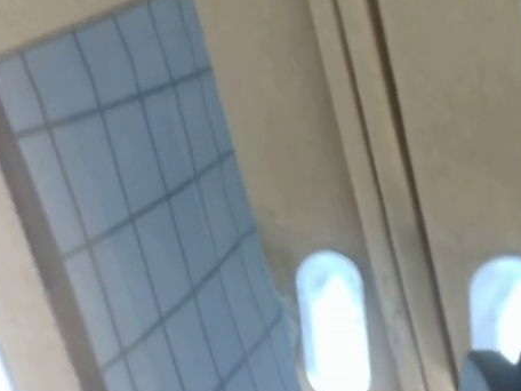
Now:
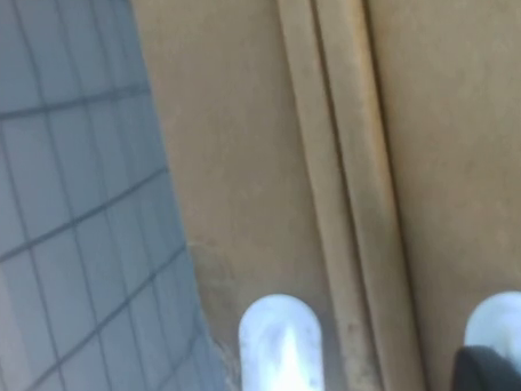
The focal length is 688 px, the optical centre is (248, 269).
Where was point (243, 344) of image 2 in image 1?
[300, 291]
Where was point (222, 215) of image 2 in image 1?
[279, 191]
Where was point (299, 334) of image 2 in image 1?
[344, 281]
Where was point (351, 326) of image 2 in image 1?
[384, 274]
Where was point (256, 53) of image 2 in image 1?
[299, 62]
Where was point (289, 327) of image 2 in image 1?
[336, 276]
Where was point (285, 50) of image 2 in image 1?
[321, 59]
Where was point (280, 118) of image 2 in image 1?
[320, 112]
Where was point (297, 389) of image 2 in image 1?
[343, 325]
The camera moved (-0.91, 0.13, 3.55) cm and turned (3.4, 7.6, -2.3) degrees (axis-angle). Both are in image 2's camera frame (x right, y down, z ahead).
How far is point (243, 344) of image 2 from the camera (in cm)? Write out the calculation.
Same point in image 1: (300, 291)
Lens distortion: small
Corrected for the turn = (300, 291) rotated by (-3.4, -7.6, 2.3) degrees = (207, 332)
Disparity in x = 207 − 243 = -36 px
Pixels from centre = 207 − 248 = -41 px
Depth = (focal length × move right − pixels from centre × move ahead) / disparity = (688 × (-0.91) − (-41) × 3.55) / (-36) = (-626.08 − (-145.55)) / (-36) = -480.53 / (-36) = 13.3 cm
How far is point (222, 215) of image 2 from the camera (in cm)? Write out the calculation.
Same point in image 1: (279, 191)
Lens distortion: small
Corrected for the turn = (279, 191) rotated by (-3.4, -7.6, 2.3) degrees = (190, 231)
Disparity in x = 190 − 222 = -32 px
Pixels from centre = 190 − 248 = -58 px
Depth = (focal length × move right − pixels from centre × move ahead) / disparity = (688 × (-0.91) − (-58) × 3.55) / (-32) = (-626.08 − (-205.9)) / (-32) = -420.18 / (-32) = 13.1 cm
